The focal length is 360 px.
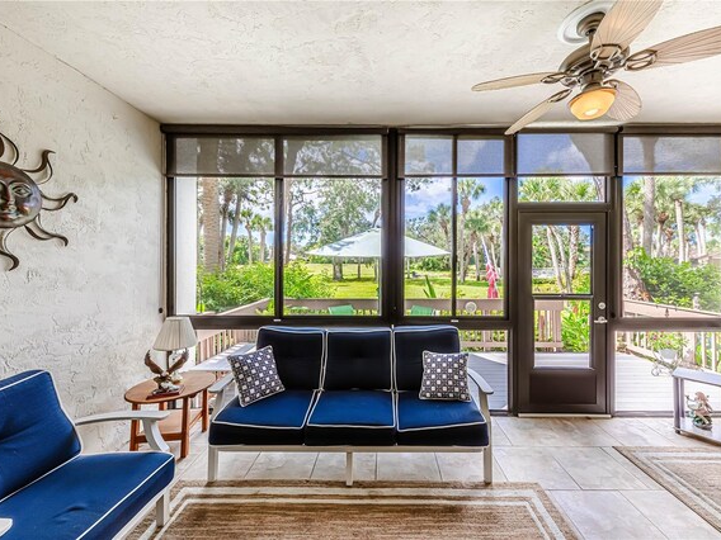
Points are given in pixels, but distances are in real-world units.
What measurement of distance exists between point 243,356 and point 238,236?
4.50 ft

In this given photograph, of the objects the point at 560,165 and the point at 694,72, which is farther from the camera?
the point at 560,165

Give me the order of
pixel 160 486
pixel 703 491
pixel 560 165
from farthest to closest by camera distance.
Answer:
pixel 560 165, pixel 703 491, pixel 160 486

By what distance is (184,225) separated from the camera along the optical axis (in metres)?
3.74

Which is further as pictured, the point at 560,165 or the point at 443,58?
the point at 560,165

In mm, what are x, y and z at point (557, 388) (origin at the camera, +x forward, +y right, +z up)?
(3540, 1949, -1169)

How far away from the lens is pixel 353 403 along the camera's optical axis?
2.67m

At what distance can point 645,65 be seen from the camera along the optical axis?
170 cm

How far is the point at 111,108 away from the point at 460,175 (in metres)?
3.00

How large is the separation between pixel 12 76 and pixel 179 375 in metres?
2.30

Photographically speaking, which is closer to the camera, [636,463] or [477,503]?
[477,503]

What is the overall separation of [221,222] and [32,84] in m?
1.67

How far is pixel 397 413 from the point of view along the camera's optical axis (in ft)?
8.34

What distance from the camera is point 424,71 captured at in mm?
2523

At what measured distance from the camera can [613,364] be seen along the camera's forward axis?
351cm

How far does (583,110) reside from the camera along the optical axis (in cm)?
179

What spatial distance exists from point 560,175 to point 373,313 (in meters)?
2.25

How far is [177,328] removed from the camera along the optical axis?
3.01 metres

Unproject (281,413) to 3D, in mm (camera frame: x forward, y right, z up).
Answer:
(2517, -540, -989)

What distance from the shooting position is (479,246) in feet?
11.8

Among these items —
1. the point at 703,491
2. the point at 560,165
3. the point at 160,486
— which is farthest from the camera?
the point at 560,165

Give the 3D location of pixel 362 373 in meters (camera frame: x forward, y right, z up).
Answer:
(3.03, 0.02, -0.86)

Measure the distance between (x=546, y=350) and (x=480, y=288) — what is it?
35.4 inches
